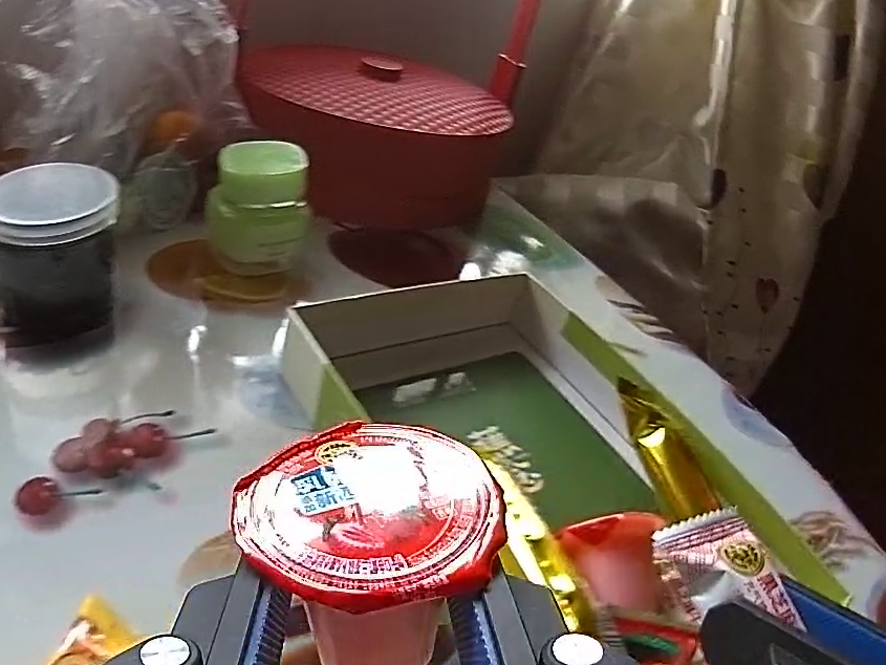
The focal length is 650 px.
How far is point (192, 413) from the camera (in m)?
0.272
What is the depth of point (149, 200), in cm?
36.4
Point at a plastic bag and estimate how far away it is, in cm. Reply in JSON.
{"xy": [106, 19], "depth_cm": 30.5}
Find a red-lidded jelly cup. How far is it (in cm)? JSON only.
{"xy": [370, 528], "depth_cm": 10.3}
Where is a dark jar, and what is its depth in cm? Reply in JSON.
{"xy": [50, 255], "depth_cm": 27.3}
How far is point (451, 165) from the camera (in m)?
0.422
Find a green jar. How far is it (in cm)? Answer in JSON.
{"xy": [260, 208], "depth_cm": 33.6}
